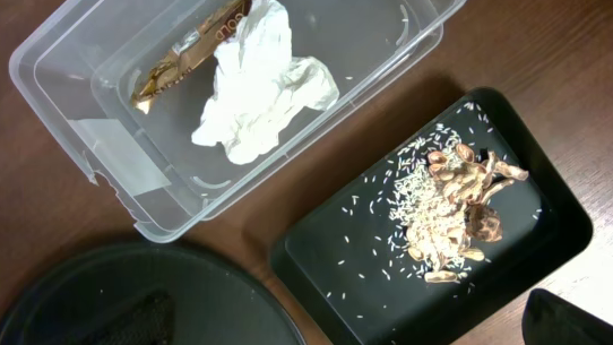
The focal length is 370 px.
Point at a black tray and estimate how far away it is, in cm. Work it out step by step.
Location: (419, 315)
Edges: (317, 322), (545, 157)
Span in pixels = sqrt((545 - 317)^2 + (322 - 157)^2) = 281 px
True span: about 28.6 cm
Depth = focal length * true span / span in pixels = 370 * 28.6 / 281 = 37.7 cm
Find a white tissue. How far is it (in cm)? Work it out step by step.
Location: (270, 83)
Edges: (218, 46), (279, 131)
Span in pixels = sqrt((279 - 218)^2 + (131 - 46)^2) = 105 px
True span: about 9.0 cm
Depth = focal length * true span / span in pixels = 370 * 9.0 / 105 = 31.7 cm
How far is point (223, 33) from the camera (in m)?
0.34
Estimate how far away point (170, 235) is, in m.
0.28
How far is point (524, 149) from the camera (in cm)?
36.3
